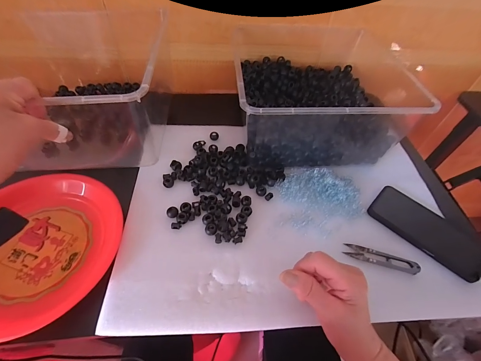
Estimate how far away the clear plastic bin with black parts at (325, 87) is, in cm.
49.4
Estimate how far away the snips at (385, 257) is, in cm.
36.7
